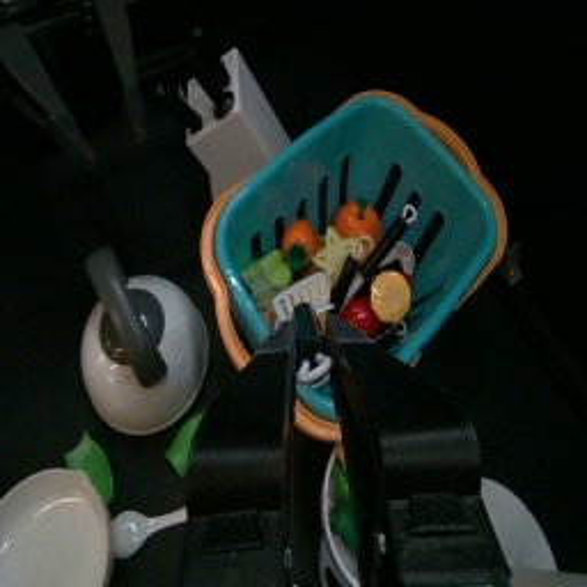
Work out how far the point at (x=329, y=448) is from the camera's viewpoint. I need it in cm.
Looks like 37.5 cm.

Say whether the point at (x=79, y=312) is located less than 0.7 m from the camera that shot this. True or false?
True

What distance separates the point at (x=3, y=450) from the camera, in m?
Its depth is about 0.344 m.

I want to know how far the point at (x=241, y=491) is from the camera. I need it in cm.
It's roughly 7.1 cm from the lens.

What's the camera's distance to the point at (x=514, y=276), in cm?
Depth: 45.6 cm.

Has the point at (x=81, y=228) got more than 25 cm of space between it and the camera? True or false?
True

